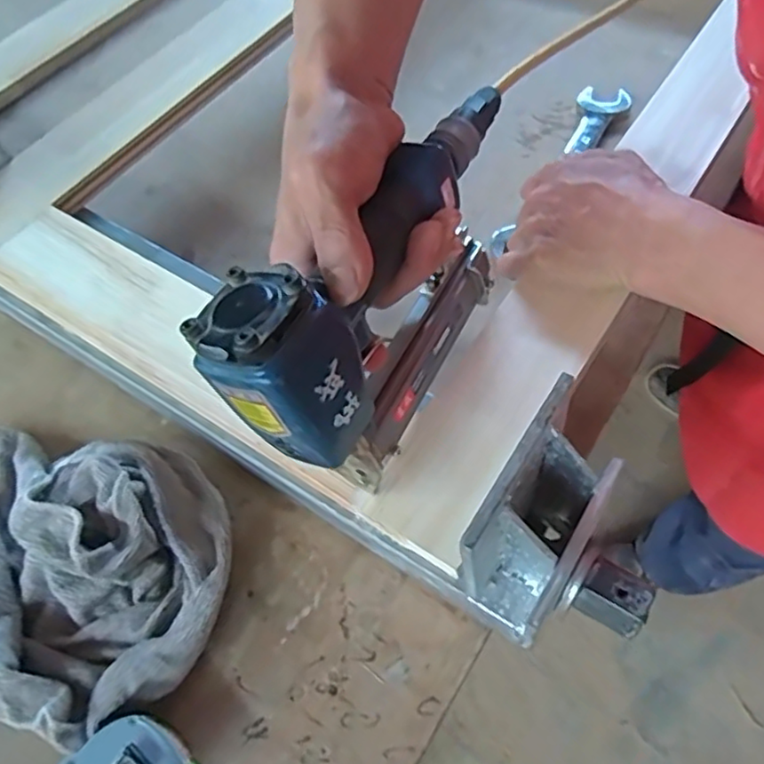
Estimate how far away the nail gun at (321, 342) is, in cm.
34.5
